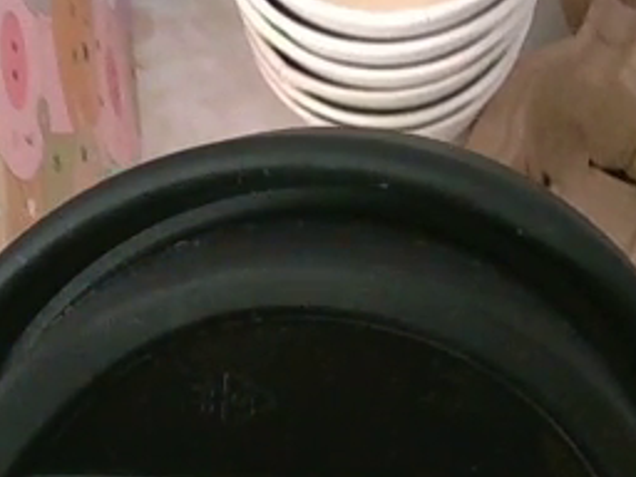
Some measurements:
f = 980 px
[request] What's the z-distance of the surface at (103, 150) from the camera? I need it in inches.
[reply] 14.0 inches
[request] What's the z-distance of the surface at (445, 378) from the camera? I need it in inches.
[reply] 3.2 inches
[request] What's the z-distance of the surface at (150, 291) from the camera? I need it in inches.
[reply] 3.2 inches
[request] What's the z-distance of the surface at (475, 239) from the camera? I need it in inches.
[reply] 3.6 inches
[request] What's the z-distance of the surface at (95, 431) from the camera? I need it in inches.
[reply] 3.3 inches
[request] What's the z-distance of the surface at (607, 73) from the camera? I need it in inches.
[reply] 13.3 inches
